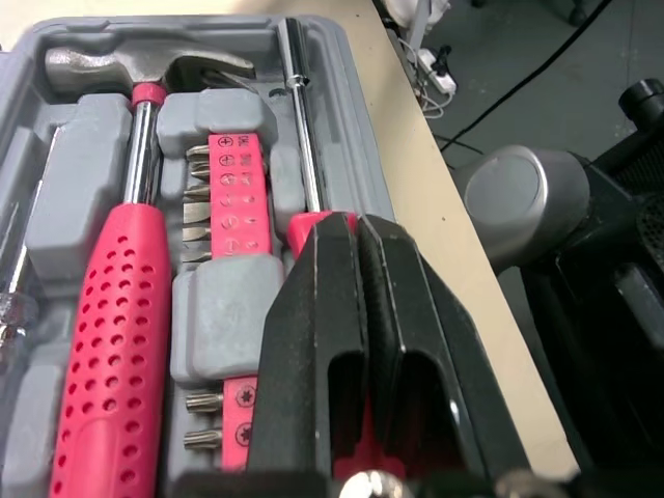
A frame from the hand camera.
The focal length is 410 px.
Query: Estimate the camera's range to the bit strip at (230, 198). A rough figure will do.
Result: 12 centimeters.
Query: Let me know the depth of the driver at (302, 145). A rough figure will do.
Result: 13 centimeters, roughly.
Query: depth of the hammer at (109, 312)
A rough figure will do.
Result: Approximately 9 centimeters.
Query: quick check: the point at (51, 369) or the point at (436, 283) closer to cam?
Result: The point at (436, 283) is closer to the camera.
Query: Tell me the distance between the point at (436, 283) and the point at (168, 26). A rough figure will do.
Result: Roughly 14 centimeters in a straight line.
Query: Tell me the distance between the camera and the point at (88, 249). A rough figure will do.
Result: It's 11 centimeters away.
Query: Which has the larger depth value, the point at (168, 26) or the point at (383, 29)?
Result: The point at (383, 29) is the more distant one.
Query: Tell me if the point at (266, 349) is beyond 9.5 centimeters from the camera.
Result: No.
